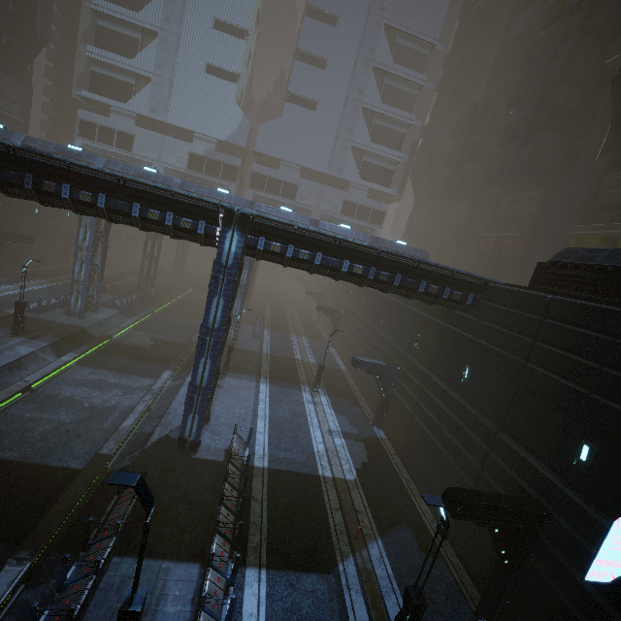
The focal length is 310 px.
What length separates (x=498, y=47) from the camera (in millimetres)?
46906

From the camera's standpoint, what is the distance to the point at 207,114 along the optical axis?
47.7 m

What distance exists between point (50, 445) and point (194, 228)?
42.0 feet

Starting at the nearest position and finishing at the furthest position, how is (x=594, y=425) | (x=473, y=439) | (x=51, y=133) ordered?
(x=594, y=425) < (x=473, y=439) < (x=51, y=133)

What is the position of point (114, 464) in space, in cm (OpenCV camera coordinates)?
(-942, 741, 1496)

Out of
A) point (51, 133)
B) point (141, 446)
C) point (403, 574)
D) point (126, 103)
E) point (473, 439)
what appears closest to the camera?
point (403, 574)

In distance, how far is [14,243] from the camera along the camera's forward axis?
117 ft

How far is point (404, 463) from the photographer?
19516mm

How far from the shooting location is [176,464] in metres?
14.6

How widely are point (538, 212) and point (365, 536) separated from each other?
112ft

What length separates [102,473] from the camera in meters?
14.1

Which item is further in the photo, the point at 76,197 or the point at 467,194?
the point at 467,194

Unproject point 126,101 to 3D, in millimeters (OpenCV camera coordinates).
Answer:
(-27555, -31336, 46531)

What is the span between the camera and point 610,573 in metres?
7.81

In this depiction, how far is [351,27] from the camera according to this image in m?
47.4

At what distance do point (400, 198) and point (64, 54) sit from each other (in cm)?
6542

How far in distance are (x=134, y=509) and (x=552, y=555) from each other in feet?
47.6

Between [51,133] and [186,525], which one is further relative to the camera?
[51,133]

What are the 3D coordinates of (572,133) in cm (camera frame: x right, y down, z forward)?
(2557, -1725, 3025)

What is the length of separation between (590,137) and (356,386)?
31.8 m

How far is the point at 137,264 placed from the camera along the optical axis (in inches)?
2400

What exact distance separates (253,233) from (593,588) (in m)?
16.5

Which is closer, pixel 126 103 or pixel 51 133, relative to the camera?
pixel 126 103
